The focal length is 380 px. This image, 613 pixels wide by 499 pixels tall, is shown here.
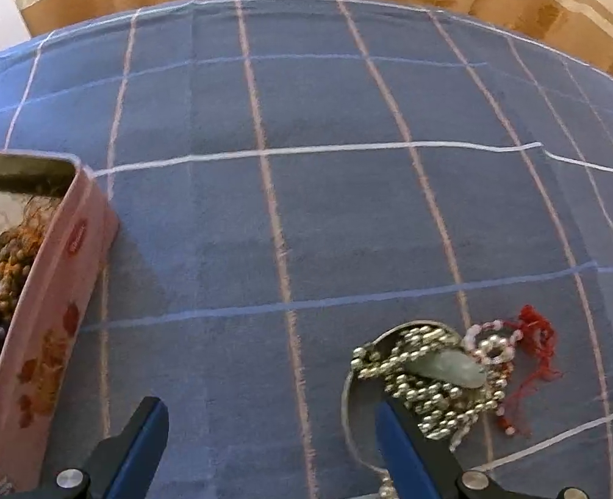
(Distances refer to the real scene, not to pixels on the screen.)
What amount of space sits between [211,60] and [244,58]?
2.3 centimetres

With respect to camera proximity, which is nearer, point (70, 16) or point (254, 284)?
point (254, 284)

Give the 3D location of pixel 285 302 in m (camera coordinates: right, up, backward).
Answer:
(-0.009, -0.024, -0.170)

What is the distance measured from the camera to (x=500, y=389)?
15.5 cm

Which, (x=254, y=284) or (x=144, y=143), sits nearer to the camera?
(x=254, y=284)

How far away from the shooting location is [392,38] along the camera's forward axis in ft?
0.896

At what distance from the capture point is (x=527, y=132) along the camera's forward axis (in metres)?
0.245

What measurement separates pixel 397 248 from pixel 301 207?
54 mm

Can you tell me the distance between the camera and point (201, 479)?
0.429 ft

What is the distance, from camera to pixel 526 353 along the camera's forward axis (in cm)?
17.0

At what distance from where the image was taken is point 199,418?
0.468 feet

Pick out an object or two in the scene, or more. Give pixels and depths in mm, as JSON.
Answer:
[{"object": "tin", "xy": [47, 313], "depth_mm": 126}]

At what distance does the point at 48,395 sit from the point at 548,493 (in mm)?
258

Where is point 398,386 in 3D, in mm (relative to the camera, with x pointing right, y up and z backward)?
(41, -58, -151)

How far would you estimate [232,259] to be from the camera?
0.177m

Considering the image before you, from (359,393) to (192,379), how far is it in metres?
0.074

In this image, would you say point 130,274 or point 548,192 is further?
point 548,192

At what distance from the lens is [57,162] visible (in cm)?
14.3
